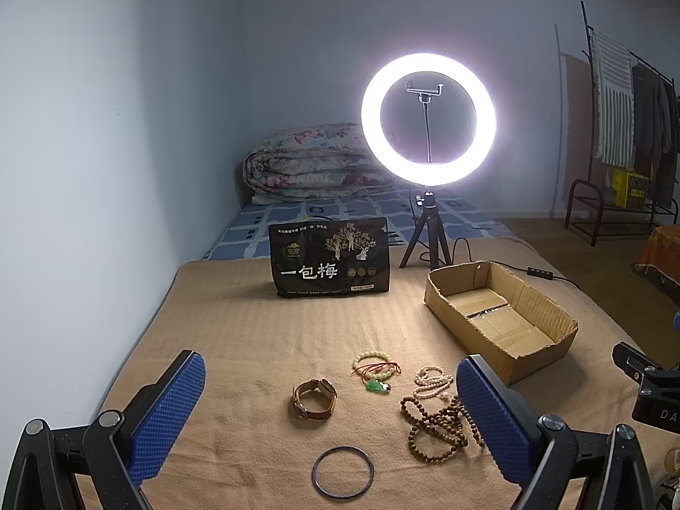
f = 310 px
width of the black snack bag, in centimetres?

15 centimeters

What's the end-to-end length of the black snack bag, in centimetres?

24 centimeters

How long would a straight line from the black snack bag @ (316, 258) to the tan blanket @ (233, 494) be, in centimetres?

45 centimeters

